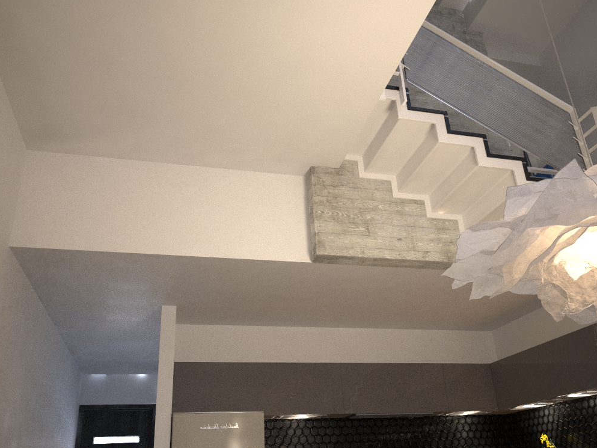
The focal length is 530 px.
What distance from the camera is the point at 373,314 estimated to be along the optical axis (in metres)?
5.76

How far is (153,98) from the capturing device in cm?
372

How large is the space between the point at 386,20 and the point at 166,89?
1505 millimetres

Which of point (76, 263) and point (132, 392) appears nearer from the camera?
point (76, 263)

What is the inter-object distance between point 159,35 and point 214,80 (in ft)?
1.57

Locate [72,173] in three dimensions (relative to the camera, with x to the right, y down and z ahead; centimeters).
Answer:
(-176, -39, 418)

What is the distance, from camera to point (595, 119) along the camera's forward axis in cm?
407

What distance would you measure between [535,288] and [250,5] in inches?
84.1

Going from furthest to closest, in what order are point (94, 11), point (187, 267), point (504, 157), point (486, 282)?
point (187, 267) → point (504, 157) → point (94, 11) → point (486, 282)

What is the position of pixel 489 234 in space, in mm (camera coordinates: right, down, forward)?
(676, 39, 1886)

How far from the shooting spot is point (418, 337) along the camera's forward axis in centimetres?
637

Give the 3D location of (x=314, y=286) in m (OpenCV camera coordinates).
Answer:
(0.15, 0.58, 4.87)

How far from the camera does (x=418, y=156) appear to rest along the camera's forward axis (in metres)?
4.30

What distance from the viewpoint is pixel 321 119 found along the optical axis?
401cm

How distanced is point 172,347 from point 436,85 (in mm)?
3268

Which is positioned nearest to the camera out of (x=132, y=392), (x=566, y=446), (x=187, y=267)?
(x=187, y=267)

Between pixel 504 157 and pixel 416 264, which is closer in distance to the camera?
pixel 504 157

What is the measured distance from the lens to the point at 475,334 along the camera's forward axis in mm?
6582

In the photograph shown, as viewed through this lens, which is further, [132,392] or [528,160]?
[132,392]

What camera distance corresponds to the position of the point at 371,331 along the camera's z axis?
6.26 m

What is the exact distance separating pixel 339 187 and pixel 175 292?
1768 millimetres

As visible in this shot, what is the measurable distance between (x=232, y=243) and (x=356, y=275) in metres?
1.16

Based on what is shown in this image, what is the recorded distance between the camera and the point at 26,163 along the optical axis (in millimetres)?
4128
